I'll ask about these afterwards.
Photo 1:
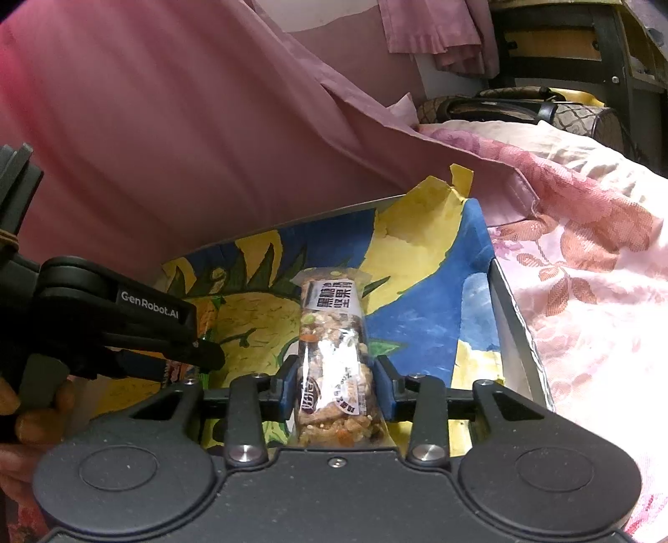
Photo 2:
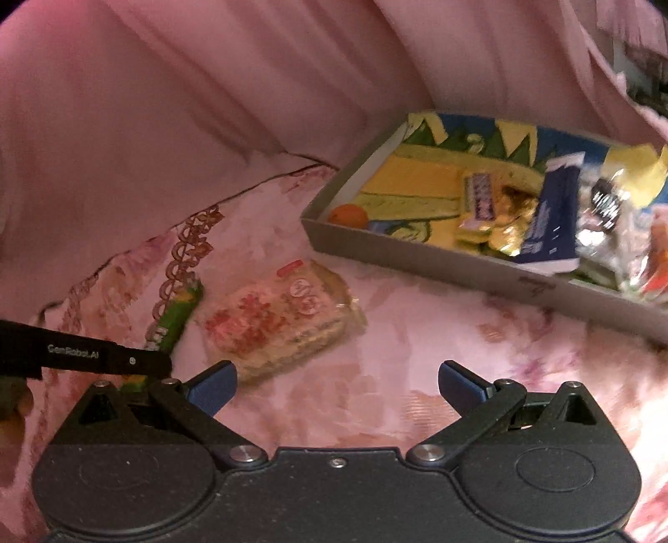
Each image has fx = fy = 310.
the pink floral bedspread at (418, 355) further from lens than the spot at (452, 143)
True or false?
false

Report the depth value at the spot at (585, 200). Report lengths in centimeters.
18.0

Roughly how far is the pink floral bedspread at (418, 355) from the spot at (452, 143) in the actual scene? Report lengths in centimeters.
28.2

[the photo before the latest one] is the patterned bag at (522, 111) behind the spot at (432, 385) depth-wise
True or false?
true

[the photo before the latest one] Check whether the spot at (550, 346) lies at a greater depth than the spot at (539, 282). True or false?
false

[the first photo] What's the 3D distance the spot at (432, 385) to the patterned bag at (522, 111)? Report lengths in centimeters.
40.8

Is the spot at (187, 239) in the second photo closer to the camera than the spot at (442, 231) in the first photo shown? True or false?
false

